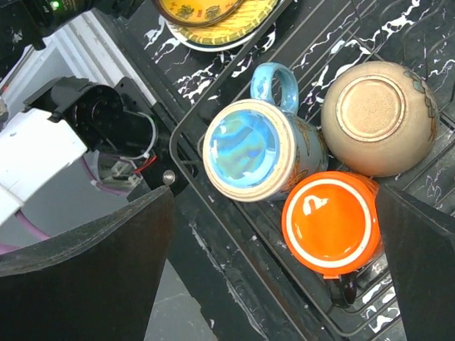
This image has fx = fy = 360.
<question>With a reach of 30 centimeters from the fingertips, would the gripper be unable to touch the blue mug seen at (264, 149) without moving the arm?
(a) Yes
(b) No</question>
<answer>(b)</answer>
<question>The orange mug seen at (330, 222): move left or right to align with the gripper?
(a) left
(b) right</question>
<answer>(a)</answer>
<question>Hey, if I nudge the gripper 3 centimeters forward, are the fingertips going to end up past the orange mug seen at (330, 222)?
(a) Yes
(b) No</question>
<answer>(b)</answer>
<question>In the image, should the orange mug seen at (330, 222) move up or down to reach the blue mug seen at (264, 149)?
(a) down
(b) up</question>
<answer>(b)</answer>
